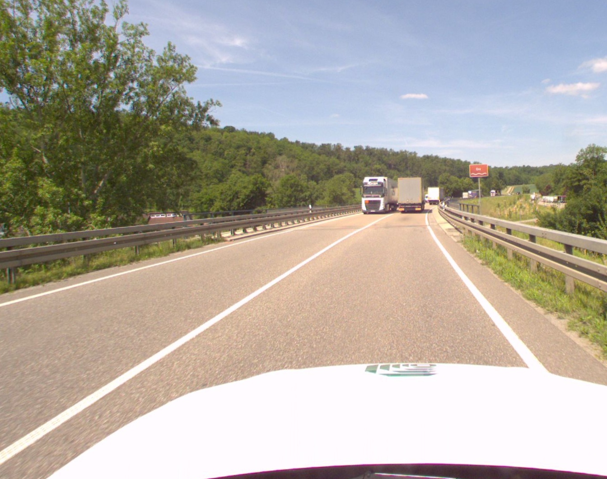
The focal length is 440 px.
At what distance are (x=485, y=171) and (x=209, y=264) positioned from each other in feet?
48.4

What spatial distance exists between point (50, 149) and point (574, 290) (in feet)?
121

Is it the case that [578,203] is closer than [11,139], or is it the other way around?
[11,139]

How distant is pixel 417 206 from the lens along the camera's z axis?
44.1 meters

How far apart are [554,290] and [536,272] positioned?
1.20 m

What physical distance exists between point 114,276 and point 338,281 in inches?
192

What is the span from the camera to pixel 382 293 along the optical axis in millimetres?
7121

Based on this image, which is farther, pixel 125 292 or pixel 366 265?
pixel 366 265

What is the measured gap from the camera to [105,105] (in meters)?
35.4

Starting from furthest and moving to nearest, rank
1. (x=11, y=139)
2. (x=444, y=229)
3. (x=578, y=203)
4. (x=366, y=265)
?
(x=578, y=203) > (x=11, y=139) > (x=444, y=229) > (x=366, y=265)

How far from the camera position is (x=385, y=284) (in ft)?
25.6

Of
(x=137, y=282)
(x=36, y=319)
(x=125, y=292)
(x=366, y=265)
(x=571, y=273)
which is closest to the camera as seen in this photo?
(x=571, y=273)

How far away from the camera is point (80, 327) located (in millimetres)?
6163

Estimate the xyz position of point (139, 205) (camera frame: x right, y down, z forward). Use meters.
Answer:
(-11.59, -2.67, 35.68)

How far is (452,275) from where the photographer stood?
27.6ft

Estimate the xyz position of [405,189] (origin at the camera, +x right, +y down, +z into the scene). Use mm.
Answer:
(10900, -5130, 44560)

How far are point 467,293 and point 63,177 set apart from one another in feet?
112

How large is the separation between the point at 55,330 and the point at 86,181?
115 feet

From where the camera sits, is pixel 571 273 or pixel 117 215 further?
pixel 117 215

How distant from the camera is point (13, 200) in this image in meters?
35.4

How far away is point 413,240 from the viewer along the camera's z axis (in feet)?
50.8

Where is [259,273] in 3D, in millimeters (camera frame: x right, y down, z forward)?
(-812, 675, 9664)

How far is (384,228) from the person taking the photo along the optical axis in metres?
22.8
